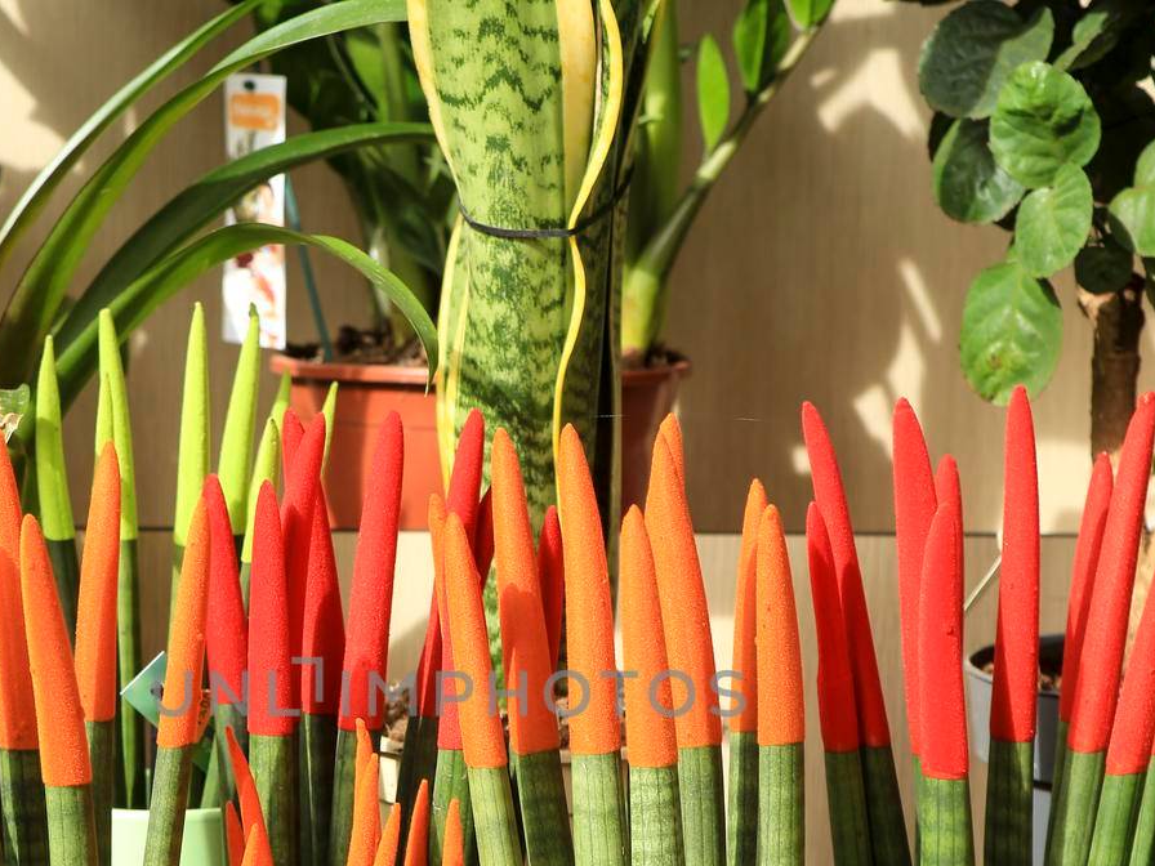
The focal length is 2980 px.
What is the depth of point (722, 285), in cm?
168.8
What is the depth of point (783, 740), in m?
0.883
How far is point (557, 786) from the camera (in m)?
0.887
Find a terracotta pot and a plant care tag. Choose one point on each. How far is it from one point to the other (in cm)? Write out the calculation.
Terracotta pot: pixel (424, 427), depth ≈ 147.5 cm
Plant care tag: pixel (255, 209), depth ≈ 145.6 cm
Difference in the image plane ≈ 13.4 cm
Depth difference = 147.5 − 145.6 = 1.9 cm
Straight-line distance = √(difference in the image plane² + depth difference²) = √(13.4² + 1.9²) = 13.5 cm
